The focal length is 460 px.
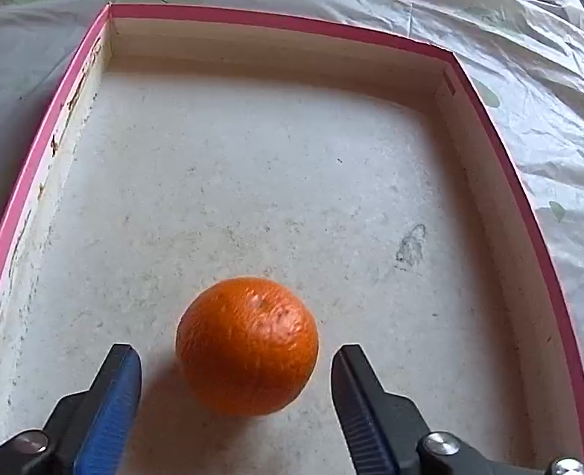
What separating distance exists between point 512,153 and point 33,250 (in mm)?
247

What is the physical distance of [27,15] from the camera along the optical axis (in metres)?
0.235

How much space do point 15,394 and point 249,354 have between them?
78 mm

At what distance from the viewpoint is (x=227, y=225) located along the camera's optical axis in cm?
17.0

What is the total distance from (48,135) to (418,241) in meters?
0.151

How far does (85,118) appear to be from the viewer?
0.605ft

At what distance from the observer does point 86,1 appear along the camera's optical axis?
0.248 m

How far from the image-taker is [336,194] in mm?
190

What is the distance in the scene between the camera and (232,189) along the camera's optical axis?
180 millimetres

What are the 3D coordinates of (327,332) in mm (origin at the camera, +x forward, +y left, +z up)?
(154, -12, -33)

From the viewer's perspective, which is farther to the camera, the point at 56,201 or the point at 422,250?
the point at 422,250

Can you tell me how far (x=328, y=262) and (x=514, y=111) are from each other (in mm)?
188

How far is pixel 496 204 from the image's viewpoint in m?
0.191

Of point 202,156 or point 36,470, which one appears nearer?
point 36,470

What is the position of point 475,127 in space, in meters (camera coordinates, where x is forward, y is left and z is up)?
(0.208, -0.091, 0.053)

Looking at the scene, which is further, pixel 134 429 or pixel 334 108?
pixel 334 108

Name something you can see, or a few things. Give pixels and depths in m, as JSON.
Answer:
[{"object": "orange", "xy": [246, 346], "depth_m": 0.109}, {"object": "pink-rimmed tray", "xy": [37, 158], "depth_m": 0.139}]

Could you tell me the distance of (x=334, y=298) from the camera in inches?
6.39
